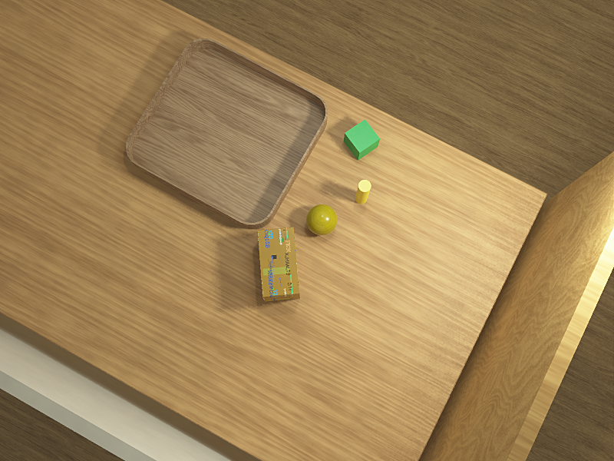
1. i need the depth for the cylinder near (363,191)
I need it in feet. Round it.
~4 feet
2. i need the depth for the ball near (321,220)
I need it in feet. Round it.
~4 feet
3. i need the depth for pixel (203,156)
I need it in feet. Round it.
~4 feet
